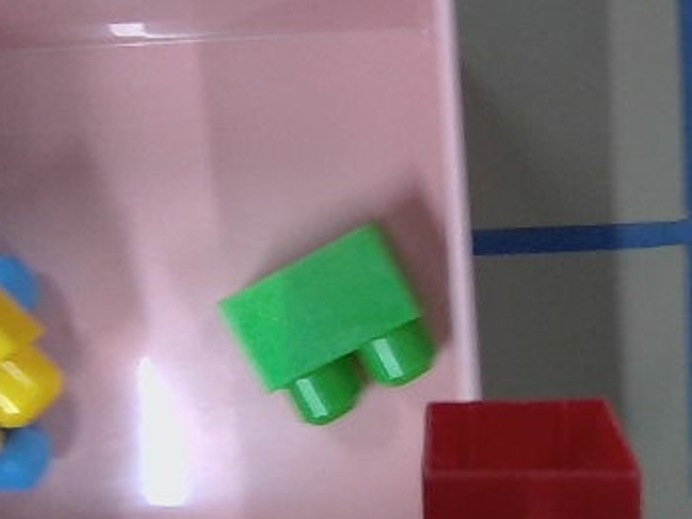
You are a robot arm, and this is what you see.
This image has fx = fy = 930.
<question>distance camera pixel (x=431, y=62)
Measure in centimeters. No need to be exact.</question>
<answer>34 centimeters</answer>
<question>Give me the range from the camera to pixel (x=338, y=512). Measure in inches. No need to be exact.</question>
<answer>15 inches</answer>
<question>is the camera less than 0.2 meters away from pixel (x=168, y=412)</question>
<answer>no</answer>
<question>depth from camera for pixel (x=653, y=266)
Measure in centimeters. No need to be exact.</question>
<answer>34 centimeters</answer>
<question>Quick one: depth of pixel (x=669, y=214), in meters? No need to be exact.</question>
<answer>0.34 meters</answer>
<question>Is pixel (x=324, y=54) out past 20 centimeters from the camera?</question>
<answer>yes</answer>
